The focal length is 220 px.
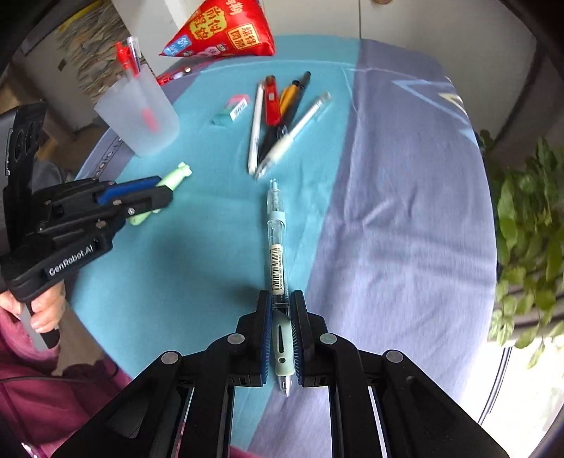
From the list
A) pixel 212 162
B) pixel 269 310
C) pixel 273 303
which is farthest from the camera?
pixel 212 162

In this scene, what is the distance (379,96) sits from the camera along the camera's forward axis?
7.15 inches

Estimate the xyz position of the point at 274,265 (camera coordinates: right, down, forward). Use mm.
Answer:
(-3, 15, 131)

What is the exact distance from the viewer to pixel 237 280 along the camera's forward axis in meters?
0.14

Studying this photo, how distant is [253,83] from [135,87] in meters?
0.15

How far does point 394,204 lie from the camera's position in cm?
13.7

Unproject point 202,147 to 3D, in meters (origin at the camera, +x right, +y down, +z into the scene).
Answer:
(-0.077, -0.094, 0.193)

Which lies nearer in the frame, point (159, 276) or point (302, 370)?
point (302, 370)

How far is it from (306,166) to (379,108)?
114mm

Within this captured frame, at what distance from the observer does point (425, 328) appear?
105mm

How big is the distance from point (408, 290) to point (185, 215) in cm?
17.2

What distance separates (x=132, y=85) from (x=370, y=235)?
0.796ft

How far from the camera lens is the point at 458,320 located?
100 mm

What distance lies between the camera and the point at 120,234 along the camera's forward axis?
6.87 inches

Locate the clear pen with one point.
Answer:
[277,247]

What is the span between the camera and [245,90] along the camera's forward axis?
0.728 feet

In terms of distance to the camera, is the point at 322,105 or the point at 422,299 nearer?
the point at 422,299

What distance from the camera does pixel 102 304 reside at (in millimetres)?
152
